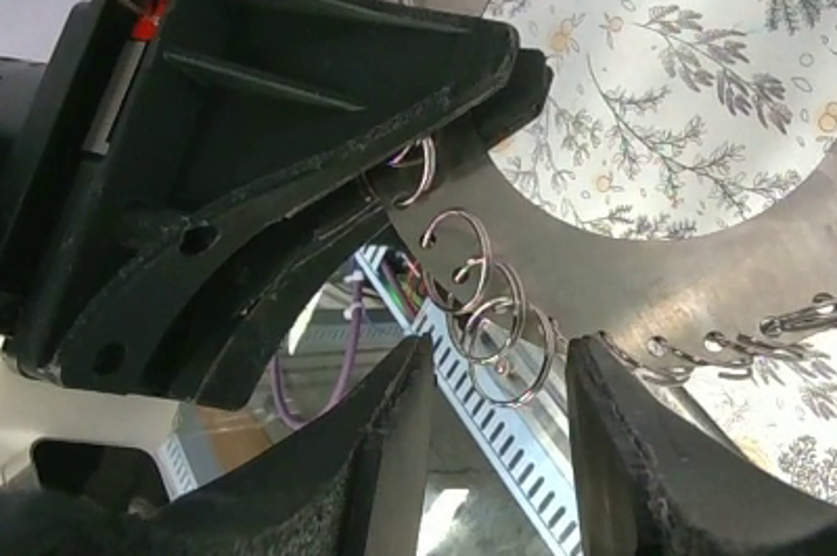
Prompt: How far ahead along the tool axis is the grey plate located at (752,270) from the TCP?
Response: 0.020 metres.

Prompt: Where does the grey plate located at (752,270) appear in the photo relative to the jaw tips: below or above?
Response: Above.

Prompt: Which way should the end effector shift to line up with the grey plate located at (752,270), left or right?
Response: Right.

